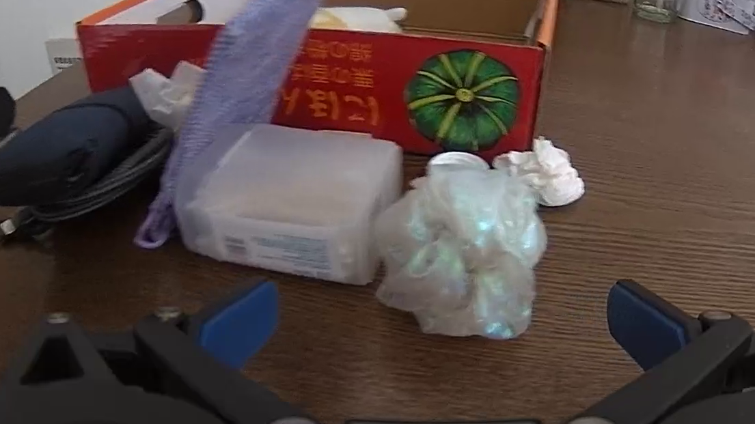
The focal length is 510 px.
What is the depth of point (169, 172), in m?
0.183
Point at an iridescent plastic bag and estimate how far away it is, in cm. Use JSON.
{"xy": [460, 243], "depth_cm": 16.2}
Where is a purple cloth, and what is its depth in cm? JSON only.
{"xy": [255, 49], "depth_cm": 17.5}
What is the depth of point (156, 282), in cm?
19.5
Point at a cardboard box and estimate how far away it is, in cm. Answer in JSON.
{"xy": [460, 80], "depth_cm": 25.5}
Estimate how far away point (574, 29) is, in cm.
51.6
